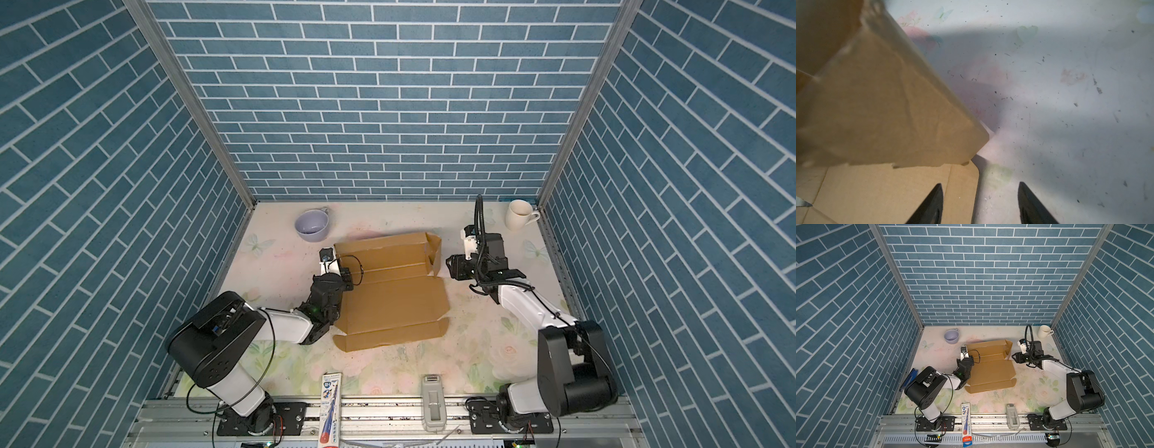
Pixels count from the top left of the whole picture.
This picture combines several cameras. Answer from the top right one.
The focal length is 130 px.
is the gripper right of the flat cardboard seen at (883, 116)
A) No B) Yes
B
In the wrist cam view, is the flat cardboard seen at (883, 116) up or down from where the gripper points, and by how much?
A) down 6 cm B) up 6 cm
B
